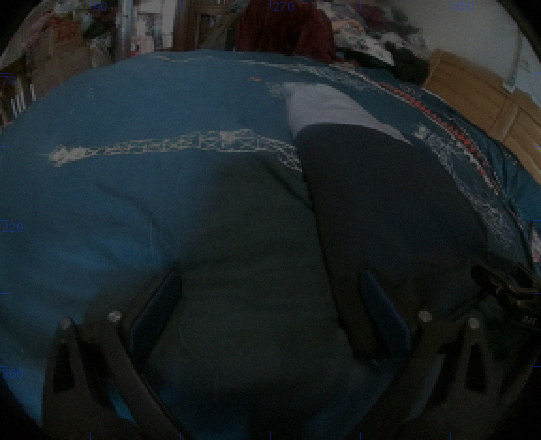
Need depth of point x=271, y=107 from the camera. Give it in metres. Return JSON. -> {"estimate_m": 0.258}
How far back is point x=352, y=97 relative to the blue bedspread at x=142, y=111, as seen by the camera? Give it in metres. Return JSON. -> {"estimate_m": 0.189}
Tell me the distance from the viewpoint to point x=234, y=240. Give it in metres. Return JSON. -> {"estimate_m": 0.120}
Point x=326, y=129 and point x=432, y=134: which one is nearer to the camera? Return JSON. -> {"estimate": "point x=326, y=129"}
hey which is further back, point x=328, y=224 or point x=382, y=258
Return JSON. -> {"estimate": "point x=328, y=224"}
